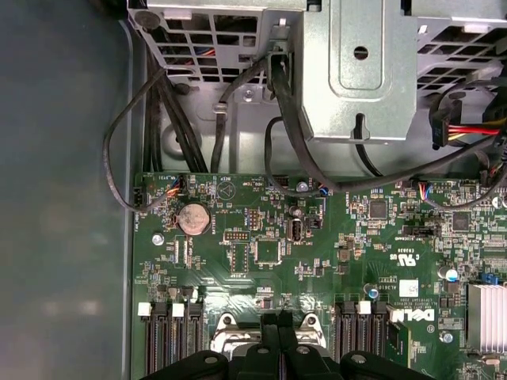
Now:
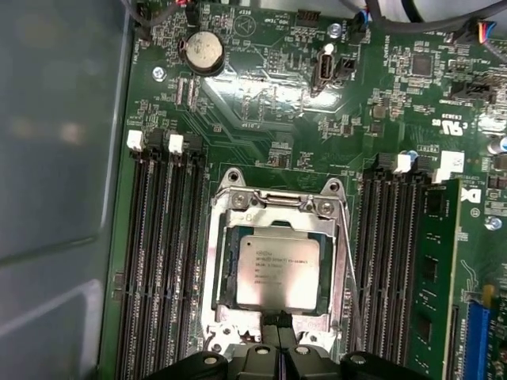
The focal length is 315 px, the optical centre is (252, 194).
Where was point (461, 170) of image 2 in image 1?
[416, 295]
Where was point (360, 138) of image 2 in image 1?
[330, 276]
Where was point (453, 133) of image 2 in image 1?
[408, 264]
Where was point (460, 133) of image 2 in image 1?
[414, 264]
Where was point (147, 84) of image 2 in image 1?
[149, 248]
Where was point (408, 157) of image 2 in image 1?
[368, 303]
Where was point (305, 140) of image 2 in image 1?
[284, 283]
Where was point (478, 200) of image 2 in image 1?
[432, 318]
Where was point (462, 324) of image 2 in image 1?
out of view
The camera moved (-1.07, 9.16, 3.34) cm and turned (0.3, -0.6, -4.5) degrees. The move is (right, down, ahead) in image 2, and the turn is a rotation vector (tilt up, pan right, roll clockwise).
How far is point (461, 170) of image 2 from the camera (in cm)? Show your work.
In image 1: (416, 295)
Lens distortion: small
Without the rotation = (416, 295) rotated by (-0.3, 0.6, 4.5) degrees = (412, 310)
Parallax in y = 310 - 170 = 140 px
Pixels from centre = 310 - 194 = 116 px
Depth = (focal length * move down - pixels from centre * move ahead) / parallax = (315 * 9.16 - 116 * 3.34) / 140 = (2885.4 - 387.44) / 140 = 2497.96 / 140 = 17.8 cm
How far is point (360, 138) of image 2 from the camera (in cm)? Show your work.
In image 1: (330, 276)
Lens distortion: small
Without the rotation = (330, 276) rotated by (-0.3, 0.6, 4.5) degrees = (327, 284)
Parallax in y = 284 - 138 = 146 px
Pixels from centre = 284 - 194 = 90 px
Depth = (focal length * move down - pixels from centre * move ahead) / parallax = (315 * 9.16 - 90 * 3.34) / 146 = (2885.4 - 300.6) / 146 = 2584.8 / 146 = 17.7 cm
